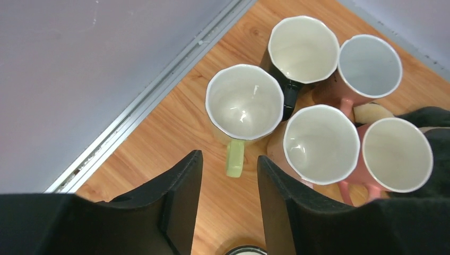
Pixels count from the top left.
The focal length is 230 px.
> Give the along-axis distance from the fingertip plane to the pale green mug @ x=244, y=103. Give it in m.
0.108 meters from the fingertips.
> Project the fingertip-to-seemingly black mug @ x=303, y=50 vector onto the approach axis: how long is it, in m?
Close to 0.168 meters.
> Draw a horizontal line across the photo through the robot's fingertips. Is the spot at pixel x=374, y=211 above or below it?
The spot at pixel x=374, y=211 appears below the robot's fingertips in the photo.
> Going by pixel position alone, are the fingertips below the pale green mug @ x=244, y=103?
Yes.
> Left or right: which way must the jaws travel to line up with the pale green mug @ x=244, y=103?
Pretty sure it's right.
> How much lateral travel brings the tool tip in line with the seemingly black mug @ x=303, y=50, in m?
I'd say 0.087 meters to the right.
